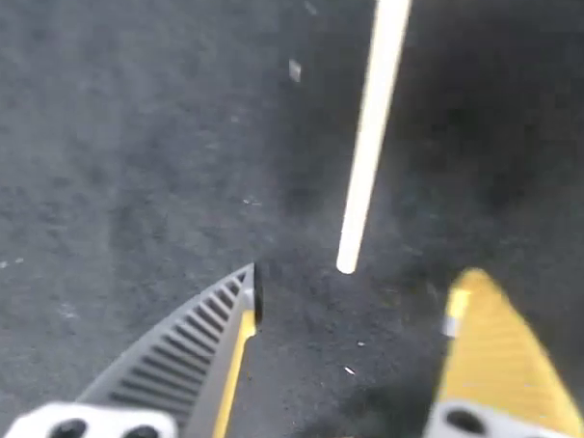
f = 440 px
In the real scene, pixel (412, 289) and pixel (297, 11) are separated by 4.0 inches, point to point.
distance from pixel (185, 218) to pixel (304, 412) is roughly 4.6 inches
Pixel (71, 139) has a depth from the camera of 4.8 inches.
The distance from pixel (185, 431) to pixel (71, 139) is 3.4 inches.
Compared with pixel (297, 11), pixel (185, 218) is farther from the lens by 1.4 inches.
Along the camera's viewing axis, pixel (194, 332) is 4.0 inches out.
